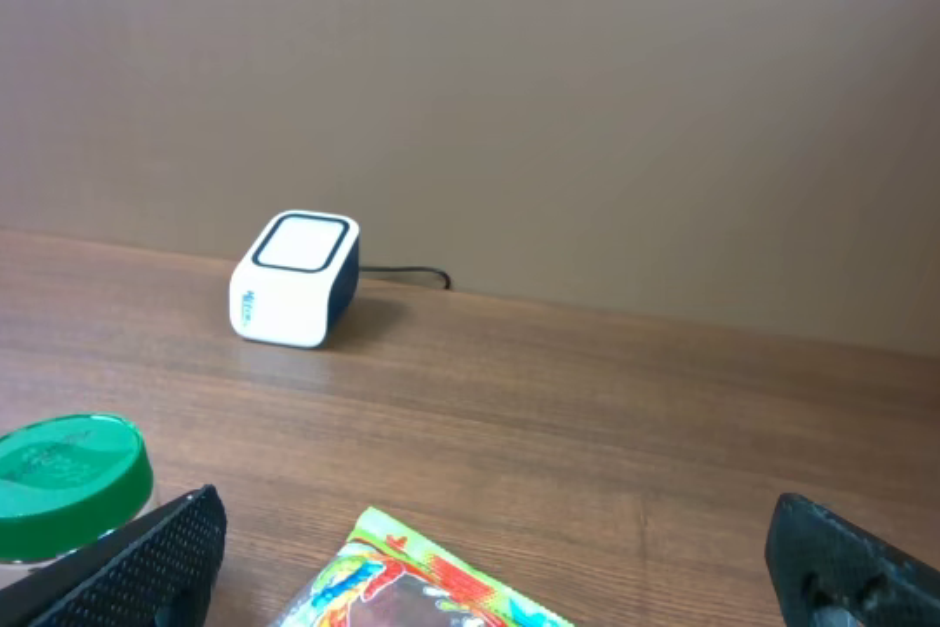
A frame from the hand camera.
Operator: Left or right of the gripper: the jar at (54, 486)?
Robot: left
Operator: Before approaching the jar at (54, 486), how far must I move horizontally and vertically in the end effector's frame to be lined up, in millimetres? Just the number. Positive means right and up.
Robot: [-177, -85]
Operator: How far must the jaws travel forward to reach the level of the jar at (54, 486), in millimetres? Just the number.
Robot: 101
